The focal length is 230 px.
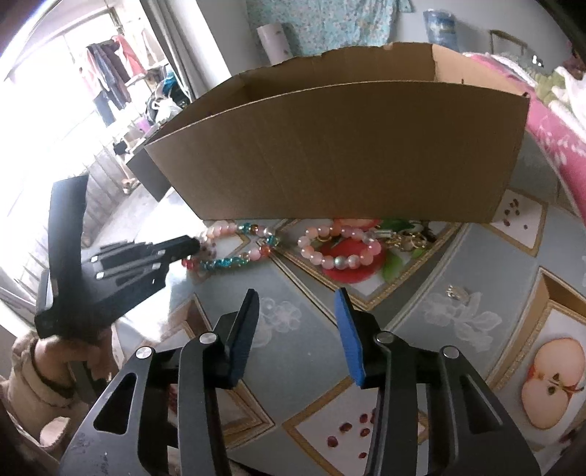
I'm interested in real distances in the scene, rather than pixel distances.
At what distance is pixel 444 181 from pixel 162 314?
0.254 m

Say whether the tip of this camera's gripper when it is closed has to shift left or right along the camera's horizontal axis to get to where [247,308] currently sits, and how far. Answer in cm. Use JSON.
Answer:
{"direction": "left", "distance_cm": 2.3}

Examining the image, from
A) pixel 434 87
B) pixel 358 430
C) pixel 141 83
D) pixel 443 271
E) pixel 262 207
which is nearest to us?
pixel 434 87

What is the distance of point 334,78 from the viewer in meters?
0.246

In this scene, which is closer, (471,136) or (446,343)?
(471,136)

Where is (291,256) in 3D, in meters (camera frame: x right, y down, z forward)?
(-0.006, 0.012, 0.175)

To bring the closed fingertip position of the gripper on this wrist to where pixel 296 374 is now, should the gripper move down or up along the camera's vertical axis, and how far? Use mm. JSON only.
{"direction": "down", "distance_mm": 45}

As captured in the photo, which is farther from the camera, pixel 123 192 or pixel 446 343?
pixel 123 192

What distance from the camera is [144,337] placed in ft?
0.553

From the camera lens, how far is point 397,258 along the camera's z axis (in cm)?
14.5

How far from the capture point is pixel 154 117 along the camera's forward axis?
1.242 metres

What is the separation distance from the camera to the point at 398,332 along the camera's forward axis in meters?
0.117

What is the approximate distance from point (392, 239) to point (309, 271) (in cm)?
6.5

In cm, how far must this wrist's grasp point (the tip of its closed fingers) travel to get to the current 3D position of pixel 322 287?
2.7

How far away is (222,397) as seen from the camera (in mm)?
120

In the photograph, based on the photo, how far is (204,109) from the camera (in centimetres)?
24.0

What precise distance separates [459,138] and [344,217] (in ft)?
0.353

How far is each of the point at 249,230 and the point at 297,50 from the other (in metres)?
2.032

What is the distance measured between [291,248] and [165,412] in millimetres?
147

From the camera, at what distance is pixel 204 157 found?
0.143 m

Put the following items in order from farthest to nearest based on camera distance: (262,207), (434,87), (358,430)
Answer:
(262,207), (358,430), (434,87)

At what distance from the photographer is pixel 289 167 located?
0.140m

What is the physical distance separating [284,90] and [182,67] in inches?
64.58

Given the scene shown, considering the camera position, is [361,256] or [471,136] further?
[361,256]

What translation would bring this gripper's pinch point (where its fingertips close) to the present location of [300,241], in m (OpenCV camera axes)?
(-0.001, -0.036, 0.045)

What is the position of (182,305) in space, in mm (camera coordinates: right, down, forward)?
(-105, 58, 179)

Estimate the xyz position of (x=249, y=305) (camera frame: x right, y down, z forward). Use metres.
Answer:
(-0.022, 0.028, 0.094)
